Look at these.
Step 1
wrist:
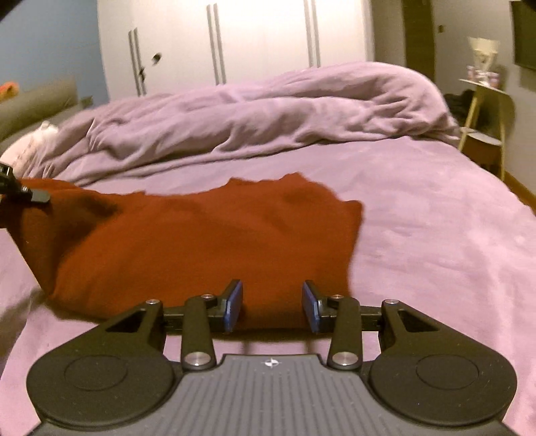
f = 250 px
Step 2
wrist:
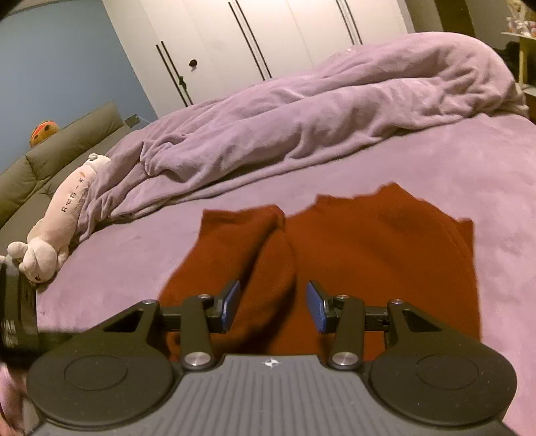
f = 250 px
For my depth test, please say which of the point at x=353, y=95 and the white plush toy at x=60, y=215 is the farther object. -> white plush toy at x=60, y=215
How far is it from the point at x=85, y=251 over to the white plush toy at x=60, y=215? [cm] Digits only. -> 20.2
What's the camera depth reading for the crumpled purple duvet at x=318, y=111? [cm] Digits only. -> 45.8
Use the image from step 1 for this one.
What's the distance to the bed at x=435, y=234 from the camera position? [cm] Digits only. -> 24.7
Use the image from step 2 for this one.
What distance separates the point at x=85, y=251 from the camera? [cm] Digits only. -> 64.8
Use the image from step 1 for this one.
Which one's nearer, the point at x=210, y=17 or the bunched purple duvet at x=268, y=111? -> bunched purple duvet at x=268, y=111
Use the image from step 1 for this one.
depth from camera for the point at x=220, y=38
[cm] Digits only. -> 164.3
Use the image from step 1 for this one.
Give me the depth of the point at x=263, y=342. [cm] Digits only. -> 17.6
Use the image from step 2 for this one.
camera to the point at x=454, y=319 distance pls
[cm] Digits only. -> 14.4
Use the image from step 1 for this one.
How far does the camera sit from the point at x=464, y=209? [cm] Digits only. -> 27.5
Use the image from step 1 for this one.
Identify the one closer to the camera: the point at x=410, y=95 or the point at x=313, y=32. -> point at x=410, y=95
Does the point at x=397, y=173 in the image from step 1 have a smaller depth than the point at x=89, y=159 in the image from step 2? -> yes
